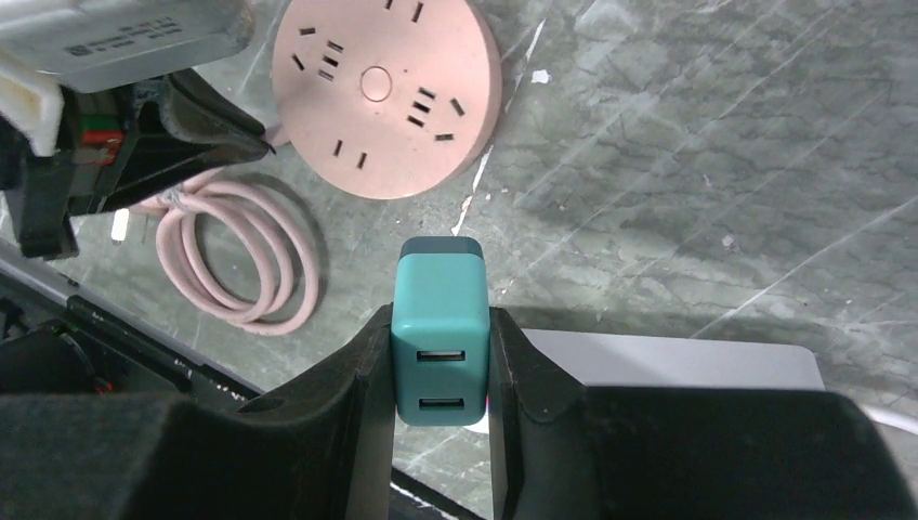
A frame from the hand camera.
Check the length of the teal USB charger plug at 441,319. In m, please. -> approx. 0.055 meters
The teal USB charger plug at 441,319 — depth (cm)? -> approx. 11.9 centimeters
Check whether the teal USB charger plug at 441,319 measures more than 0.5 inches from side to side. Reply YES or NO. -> YES
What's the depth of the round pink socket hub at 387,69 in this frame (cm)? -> approx. 20.6 centimeters
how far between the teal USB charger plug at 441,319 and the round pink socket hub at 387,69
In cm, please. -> approx. 13.5 centimeters
